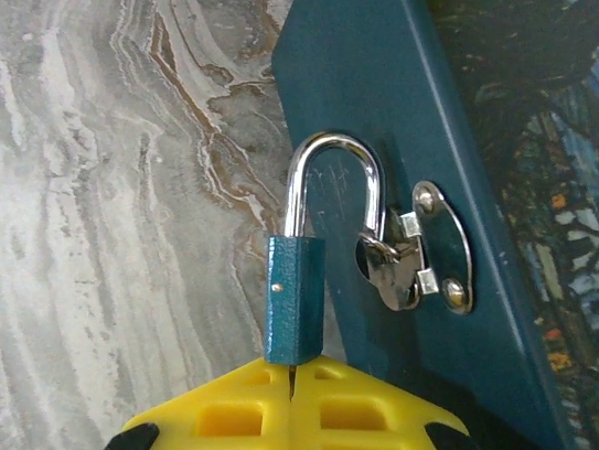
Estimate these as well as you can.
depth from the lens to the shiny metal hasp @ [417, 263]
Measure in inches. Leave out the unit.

3.1

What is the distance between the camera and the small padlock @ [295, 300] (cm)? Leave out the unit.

8.2

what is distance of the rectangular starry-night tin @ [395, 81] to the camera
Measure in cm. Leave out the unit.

7.7

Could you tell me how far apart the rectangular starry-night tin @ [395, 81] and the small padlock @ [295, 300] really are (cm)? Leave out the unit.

4.4

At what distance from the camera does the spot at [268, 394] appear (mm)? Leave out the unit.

73

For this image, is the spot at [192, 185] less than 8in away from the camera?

Yep.

